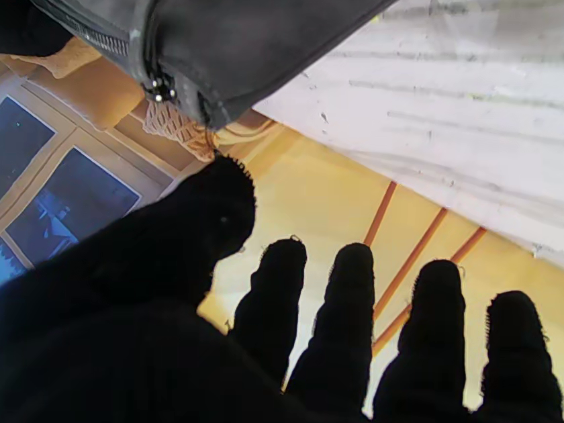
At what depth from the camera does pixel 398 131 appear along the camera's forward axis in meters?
0.438

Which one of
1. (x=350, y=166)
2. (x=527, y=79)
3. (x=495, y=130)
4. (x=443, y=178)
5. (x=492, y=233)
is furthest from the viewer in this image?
(x=350, y=166)

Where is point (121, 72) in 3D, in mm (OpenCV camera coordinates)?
(-364, -317, 853)

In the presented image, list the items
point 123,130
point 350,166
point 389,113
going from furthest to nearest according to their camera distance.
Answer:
point 123,130
point 350,166
point 389,113

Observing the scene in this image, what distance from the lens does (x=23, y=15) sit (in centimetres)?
21.0

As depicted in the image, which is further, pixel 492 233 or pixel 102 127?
pixel 102 127

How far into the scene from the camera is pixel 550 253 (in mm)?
478

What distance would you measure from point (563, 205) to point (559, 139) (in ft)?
0.373

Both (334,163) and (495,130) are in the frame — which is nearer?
(495,130)

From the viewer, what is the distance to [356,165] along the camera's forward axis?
640 mm

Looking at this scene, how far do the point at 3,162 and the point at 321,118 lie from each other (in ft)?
2.407

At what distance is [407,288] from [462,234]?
0.130m

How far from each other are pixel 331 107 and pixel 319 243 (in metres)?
0.211

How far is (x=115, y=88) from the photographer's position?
0.835 m

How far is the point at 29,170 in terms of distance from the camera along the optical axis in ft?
2.637

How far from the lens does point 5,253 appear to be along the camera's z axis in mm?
732

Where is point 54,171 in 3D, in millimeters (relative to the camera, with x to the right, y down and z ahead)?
(-466, -83, 780)

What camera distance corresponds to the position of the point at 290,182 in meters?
0.640

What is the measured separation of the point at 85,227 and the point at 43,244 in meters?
0.092

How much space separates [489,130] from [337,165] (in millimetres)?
330

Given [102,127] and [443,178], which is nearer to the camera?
[443,178]

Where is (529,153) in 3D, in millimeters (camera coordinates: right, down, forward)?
(226, -53, 320)

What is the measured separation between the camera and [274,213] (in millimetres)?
616
